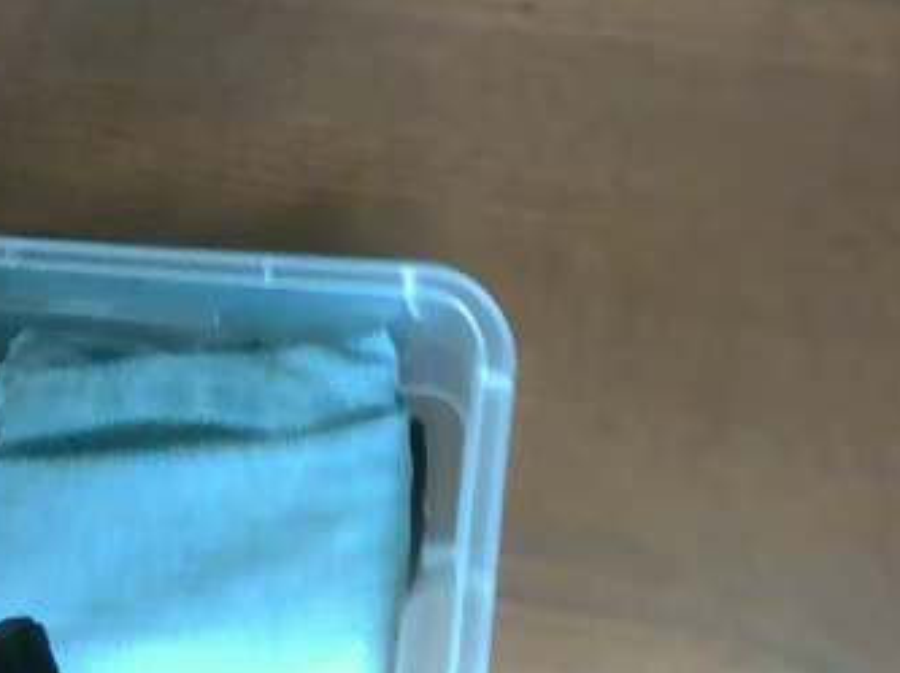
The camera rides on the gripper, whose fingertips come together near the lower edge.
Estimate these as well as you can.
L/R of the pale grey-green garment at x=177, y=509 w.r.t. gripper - Left.
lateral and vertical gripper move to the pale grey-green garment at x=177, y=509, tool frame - 90 millimeters to the left / 83 millimeters down.
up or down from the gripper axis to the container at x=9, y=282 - Down.
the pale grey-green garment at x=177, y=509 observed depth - 263 millimeters.
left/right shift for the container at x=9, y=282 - 144 millimeters to the left.
